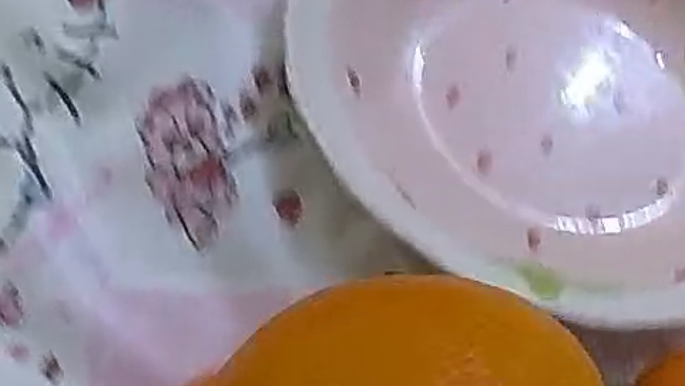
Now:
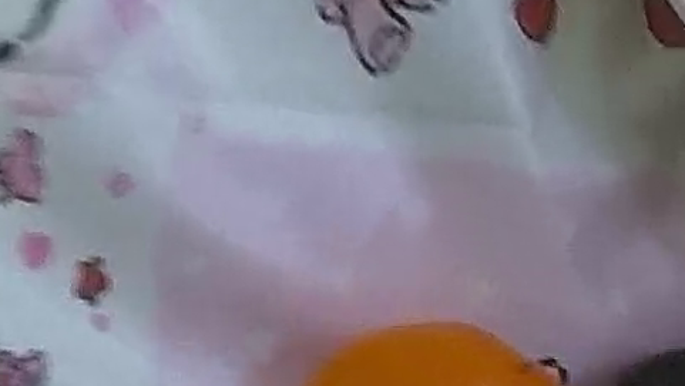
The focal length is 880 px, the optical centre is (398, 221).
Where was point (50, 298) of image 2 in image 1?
[29, 378]
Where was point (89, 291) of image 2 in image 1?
[50, 373]
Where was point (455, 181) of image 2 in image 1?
[248, 302]
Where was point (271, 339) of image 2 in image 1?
out of view
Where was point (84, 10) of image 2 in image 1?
[39, 221]
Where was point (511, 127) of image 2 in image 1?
[278, 270]
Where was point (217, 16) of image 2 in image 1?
[111, 222]
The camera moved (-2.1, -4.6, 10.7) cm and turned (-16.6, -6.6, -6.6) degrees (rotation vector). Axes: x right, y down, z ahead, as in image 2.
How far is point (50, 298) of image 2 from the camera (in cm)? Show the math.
Match in image 1: (29, 378)
Lens distortion: too large to triangulate
Depth ≈ 12.6 cm
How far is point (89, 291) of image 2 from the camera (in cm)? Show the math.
Match in image 1: (50, 373)
Lens distortion: too large to triangulate
Depth ≈ 12.8 cm
